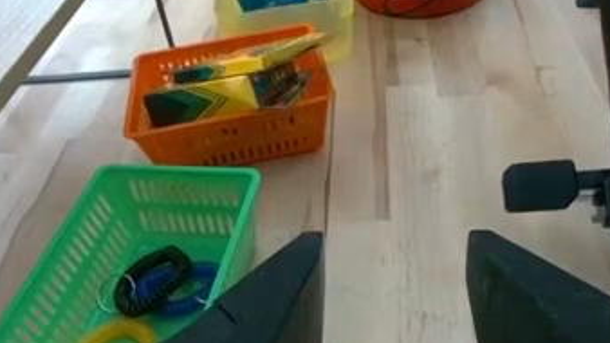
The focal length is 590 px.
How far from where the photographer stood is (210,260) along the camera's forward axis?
15.62 inches

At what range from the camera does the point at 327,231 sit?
1.321 feet

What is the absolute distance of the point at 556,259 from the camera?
14.10 inches

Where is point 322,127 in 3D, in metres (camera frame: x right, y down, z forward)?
(0.014, -0.034, 0.446)

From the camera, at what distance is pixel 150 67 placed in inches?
19.13

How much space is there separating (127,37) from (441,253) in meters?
0.433

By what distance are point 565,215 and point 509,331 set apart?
330 millimetres

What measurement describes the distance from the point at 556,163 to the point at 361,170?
0.513ft

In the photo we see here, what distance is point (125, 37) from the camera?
641mm

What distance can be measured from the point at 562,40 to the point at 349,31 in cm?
20.0

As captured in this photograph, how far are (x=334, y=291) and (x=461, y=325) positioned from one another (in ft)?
0.261

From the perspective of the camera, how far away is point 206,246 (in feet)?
1.329

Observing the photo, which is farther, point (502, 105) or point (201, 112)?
point (502, 105)

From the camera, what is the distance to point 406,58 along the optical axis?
54.2cm

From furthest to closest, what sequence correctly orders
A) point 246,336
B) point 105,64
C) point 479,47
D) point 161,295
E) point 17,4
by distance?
1. point 105,64
2. point 479,47
3. point 17,4
4. point 161,295
5. point 246,336

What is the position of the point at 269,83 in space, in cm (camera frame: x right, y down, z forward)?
(-2.6, -6.6, 44.1)

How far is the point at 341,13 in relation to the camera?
1.739ft

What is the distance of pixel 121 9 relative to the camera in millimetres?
689

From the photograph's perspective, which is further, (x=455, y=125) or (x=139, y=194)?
(x=455, y=125)

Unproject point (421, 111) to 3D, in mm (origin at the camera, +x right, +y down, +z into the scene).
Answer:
(98, -51, 483)

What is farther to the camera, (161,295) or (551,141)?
(551,141)

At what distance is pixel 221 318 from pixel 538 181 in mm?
282

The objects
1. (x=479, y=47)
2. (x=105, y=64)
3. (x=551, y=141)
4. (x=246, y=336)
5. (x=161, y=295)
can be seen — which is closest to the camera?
(x=246, y=336)
